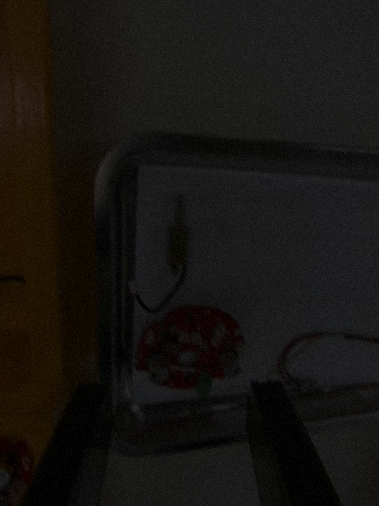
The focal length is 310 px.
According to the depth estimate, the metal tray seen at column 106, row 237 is 20.6 centimetres from the camera.
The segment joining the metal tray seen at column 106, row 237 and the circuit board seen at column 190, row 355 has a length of 13.4 centimetres.
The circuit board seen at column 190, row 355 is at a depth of 27.1 centimetres.
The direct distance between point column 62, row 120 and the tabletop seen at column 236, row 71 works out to 13.0 centimetres.
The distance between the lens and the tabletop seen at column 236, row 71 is 22.6 centimetres.
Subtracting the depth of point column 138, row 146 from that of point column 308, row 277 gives 8.6 centimetres.
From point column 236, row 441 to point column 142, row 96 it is 29.4 centimetres.
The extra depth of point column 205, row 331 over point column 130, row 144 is 6.2 centimetres.
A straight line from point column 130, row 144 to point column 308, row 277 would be 19.6 centimetres long.
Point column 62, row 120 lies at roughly 20.9 centimetres from the camera.
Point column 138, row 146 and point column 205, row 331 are 15.4 centimetres apart.
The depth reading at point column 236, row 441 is 27.3 centimetres.
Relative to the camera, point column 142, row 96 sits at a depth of 21.6 centimetres.
